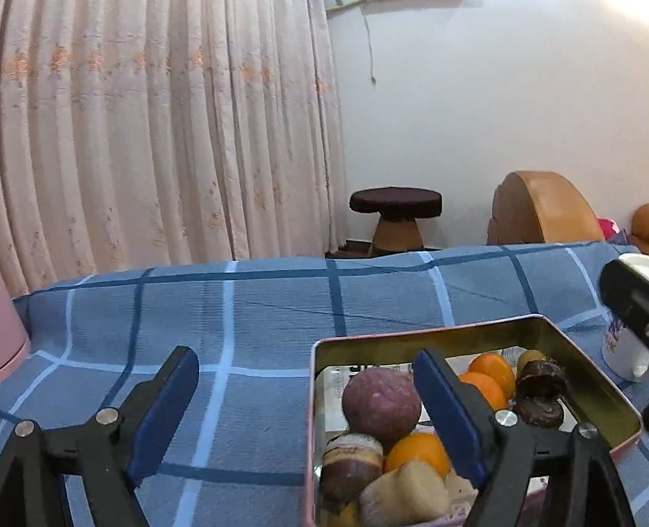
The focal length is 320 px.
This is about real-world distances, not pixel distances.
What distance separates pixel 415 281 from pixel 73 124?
1105 mm

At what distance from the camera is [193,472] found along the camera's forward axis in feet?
0.528

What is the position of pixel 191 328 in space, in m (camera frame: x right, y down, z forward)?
(-0.129, 0.064, 0.289)

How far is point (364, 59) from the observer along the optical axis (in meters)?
2.143

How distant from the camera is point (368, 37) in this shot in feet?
6.727

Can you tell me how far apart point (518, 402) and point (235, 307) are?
0.258 meters

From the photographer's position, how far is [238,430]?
0.199 meters

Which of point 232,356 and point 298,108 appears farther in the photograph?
point 298,108

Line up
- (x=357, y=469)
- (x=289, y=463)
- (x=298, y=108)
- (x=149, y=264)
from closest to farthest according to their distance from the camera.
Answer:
(x=357, y=469) → (x=289, y=463) → (x=149, y=264) → (x=298, y=108)

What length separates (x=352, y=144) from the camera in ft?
8.105

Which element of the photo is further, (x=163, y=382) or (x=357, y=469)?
(x=357, y=469)

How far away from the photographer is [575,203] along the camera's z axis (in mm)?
971

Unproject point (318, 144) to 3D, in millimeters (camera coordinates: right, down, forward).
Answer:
(-32, -825, 2129)

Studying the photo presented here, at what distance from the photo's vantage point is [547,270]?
1.014 ft

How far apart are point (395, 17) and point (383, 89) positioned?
0.628m

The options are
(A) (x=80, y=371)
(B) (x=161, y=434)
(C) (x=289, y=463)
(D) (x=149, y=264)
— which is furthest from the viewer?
(D) (x=149, y=264)

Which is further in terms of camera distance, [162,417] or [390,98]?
[390,98]

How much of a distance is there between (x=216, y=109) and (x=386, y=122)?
1449 mm

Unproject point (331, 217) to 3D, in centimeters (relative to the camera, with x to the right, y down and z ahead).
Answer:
(5.3, -35.2, 243.1)

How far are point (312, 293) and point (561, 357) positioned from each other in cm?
23.5

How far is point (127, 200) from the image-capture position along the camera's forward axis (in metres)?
1.000

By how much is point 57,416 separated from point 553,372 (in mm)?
395

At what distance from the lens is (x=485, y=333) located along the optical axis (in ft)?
0.773
